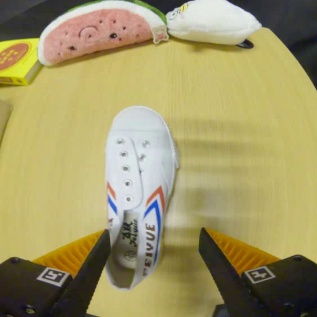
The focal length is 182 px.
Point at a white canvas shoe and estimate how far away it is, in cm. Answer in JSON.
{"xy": [138, 184], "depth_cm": 18.4}
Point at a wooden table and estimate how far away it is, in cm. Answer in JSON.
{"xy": [254, 161], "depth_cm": 21.7}
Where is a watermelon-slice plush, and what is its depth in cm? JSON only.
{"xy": [99, 29], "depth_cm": 25.9}
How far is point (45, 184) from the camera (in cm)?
24.0
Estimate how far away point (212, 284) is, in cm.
16.4
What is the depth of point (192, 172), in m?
0.222
